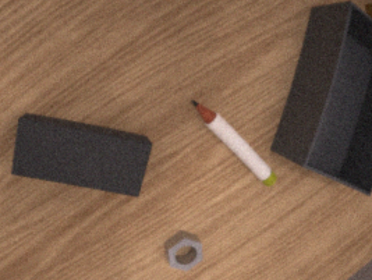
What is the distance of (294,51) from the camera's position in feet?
0.760

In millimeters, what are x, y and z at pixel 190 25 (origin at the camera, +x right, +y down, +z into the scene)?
(6, -76, 206)

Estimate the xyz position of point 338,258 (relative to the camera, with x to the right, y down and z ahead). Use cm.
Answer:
(16.3, 11.0, 29.5)

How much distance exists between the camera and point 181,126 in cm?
21.8

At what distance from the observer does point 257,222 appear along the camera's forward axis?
0.253 m

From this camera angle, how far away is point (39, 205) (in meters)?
0.200

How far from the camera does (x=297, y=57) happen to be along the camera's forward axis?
0.233 metres

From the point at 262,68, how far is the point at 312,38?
1.85 inches

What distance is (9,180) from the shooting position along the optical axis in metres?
0.191

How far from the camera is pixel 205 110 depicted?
212mm

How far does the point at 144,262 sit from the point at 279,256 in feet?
0.408

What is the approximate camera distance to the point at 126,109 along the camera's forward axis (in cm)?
20.5

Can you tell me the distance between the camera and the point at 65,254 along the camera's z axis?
0.698 ft

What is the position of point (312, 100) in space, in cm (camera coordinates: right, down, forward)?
(8.6, -2.9, 20.8)
